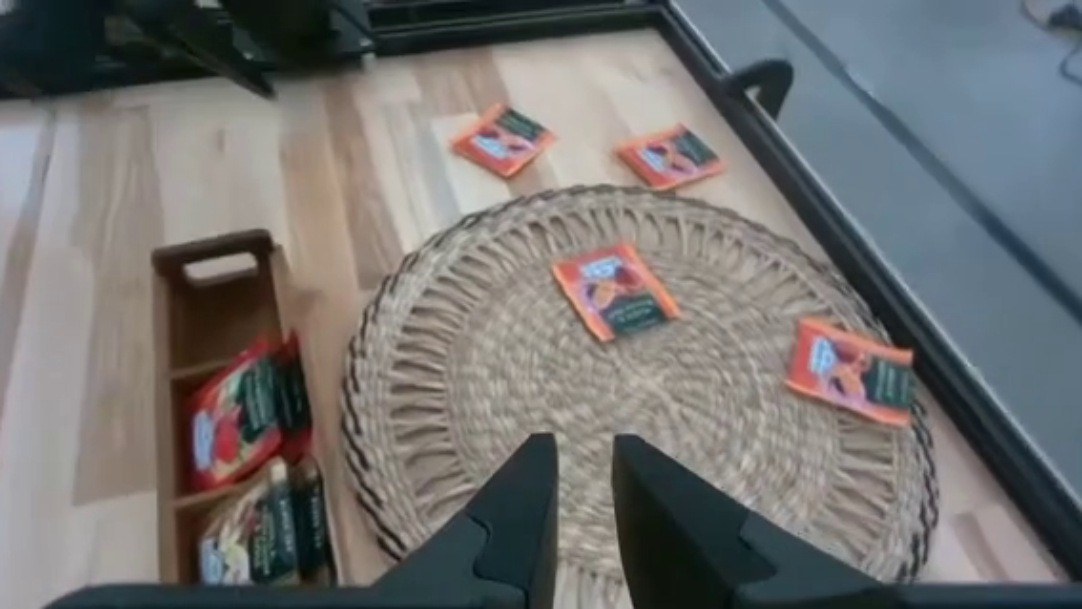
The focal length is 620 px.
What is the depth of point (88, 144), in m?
0.505
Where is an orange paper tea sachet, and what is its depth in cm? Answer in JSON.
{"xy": [848, 371], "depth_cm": 41.1}
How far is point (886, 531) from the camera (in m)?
0.357
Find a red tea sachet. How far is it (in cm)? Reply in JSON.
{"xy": [668, 155], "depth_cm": 54.1}
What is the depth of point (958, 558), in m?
0.353
